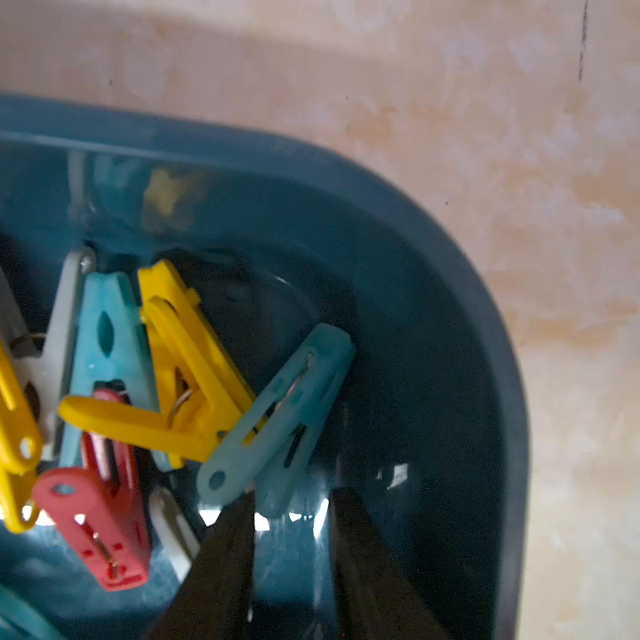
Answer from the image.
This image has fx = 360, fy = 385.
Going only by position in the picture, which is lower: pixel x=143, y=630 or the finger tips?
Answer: Pixel x=143, y=630.
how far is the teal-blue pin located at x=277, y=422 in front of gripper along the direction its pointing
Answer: 0.5 inches forward.
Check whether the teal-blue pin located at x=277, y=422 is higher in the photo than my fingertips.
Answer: Yes.
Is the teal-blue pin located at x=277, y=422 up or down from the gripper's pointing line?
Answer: Up.
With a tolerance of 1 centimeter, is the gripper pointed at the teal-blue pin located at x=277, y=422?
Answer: no
